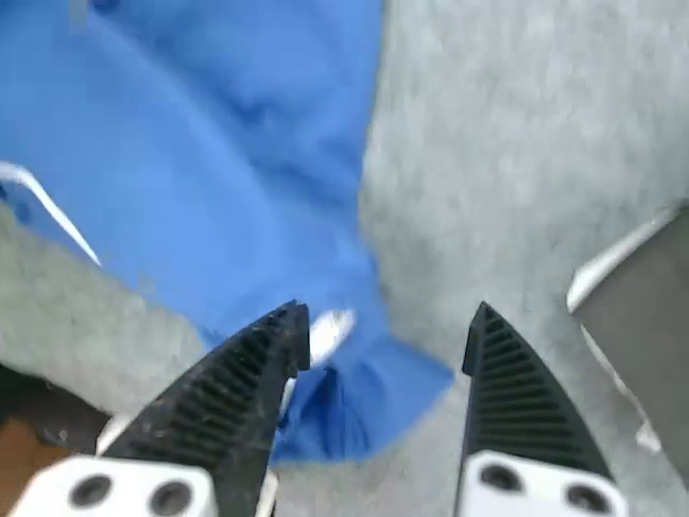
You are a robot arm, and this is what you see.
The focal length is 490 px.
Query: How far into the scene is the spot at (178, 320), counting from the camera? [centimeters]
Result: 24.7
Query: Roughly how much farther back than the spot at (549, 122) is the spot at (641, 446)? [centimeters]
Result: 7.0
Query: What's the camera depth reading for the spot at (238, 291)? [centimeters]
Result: 23.9
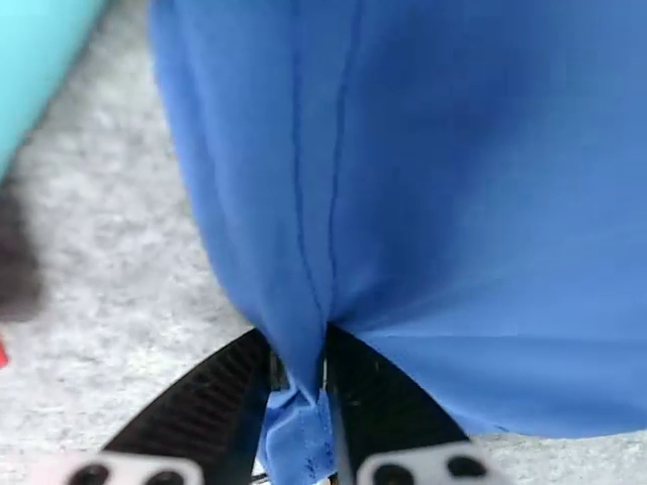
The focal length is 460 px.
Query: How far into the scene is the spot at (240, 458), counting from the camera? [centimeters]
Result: 8.8
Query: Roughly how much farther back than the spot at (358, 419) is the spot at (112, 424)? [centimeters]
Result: 6.0
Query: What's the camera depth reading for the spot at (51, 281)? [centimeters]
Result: 8.1
